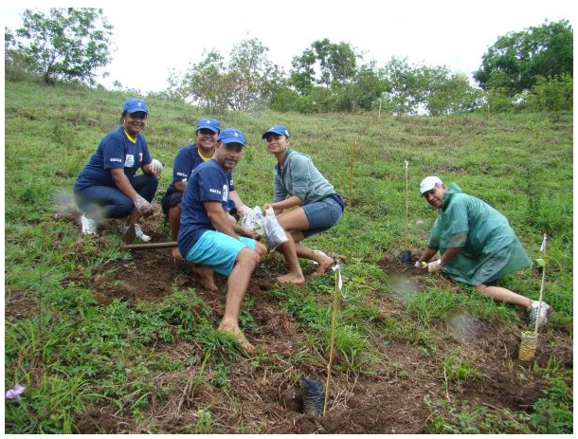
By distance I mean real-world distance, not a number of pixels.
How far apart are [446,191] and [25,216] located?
431cm

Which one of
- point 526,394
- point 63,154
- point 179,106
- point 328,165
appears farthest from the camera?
point 179,106

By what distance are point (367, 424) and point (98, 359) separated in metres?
1.56

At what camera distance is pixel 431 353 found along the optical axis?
327cm

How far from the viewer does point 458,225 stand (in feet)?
13.8

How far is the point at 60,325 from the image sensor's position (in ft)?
8.87

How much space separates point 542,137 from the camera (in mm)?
11898

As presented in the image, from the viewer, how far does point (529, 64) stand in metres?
23.9

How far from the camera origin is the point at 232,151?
3486mm

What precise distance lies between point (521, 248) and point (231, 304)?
2.94 m

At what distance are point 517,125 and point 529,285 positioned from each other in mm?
11124

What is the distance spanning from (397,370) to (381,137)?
10024 mm

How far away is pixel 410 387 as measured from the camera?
284cm

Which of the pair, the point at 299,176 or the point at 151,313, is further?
the point at 299,176

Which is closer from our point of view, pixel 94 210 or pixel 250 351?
pixel 250 351

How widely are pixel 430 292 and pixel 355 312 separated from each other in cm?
90

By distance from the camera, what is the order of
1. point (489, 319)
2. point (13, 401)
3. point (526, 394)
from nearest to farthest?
point (13, 401)
point (526, 394)
point (489, 319)

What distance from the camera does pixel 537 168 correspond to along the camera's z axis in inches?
357

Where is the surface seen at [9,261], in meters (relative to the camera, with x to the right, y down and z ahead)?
(-2.25, 0.34, 3.52)

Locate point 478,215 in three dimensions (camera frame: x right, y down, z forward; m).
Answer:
(1.87, -0.04, 4.32)

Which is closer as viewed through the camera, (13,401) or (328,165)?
(13,401)

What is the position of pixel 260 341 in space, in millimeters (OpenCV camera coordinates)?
(-202, 854, 3051)

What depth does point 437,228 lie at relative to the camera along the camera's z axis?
14.8 ft
